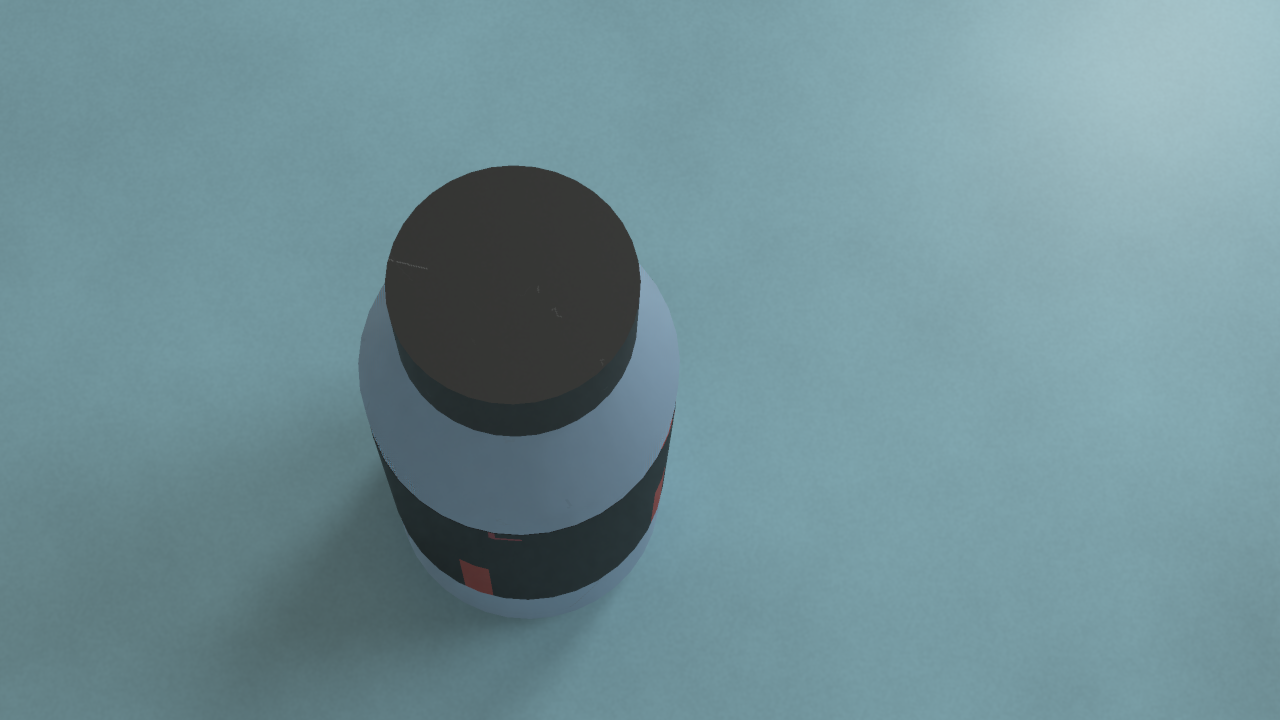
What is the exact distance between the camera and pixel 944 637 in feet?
1.037

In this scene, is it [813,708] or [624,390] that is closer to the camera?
[624,390]

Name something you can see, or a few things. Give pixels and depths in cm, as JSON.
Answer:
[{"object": "bottle", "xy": [521, 391], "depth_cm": 22.9}]

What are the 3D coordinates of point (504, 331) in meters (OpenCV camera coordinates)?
(-0.016, -0.003, 0.231)

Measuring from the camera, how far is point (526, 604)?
30.4 cm

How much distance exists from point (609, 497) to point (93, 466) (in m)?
0.105

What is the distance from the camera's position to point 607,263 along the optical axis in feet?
0.768

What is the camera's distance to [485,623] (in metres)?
0.314

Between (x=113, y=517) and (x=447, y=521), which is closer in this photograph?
(x=447, y=521)

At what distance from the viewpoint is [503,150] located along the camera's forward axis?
341mm

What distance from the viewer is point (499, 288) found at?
0.233 meters

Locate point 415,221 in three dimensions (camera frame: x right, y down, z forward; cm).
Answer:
(-2.7, -1.6, 23.5)

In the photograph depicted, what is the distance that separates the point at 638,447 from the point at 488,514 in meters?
0.021

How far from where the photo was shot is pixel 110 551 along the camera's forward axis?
1.038 feet

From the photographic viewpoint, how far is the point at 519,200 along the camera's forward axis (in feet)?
0.775

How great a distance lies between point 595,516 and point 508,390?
40 millimetres

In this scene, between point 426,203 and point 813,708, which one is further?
point 813,708

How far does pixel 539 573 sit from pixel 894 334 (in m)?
0.082
